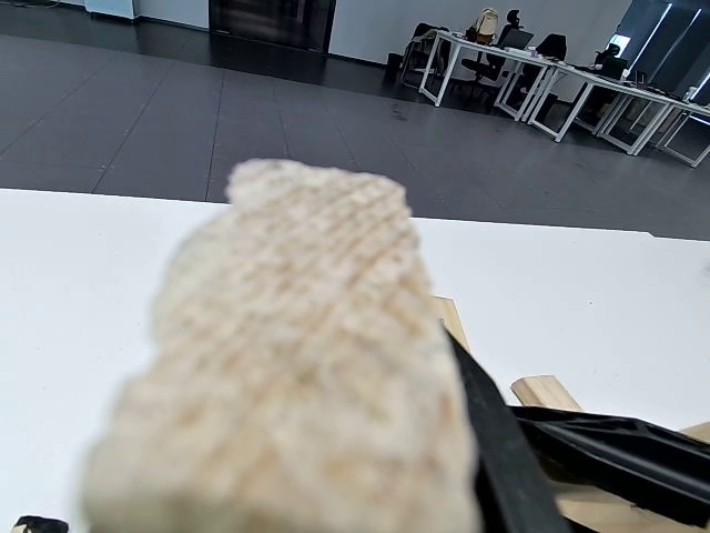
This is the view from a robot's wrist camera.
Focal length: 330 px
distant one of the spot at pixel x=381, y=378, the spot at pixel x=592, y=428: the spot at pixel x=592, y=428
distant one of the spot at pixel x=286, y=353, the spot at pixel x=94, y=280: the spot at pixel x=94, y=280
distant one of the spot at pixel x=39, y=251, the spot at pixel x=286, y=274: the spot at pixel x=39, y=251
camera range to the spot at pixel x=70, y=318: 23 cm
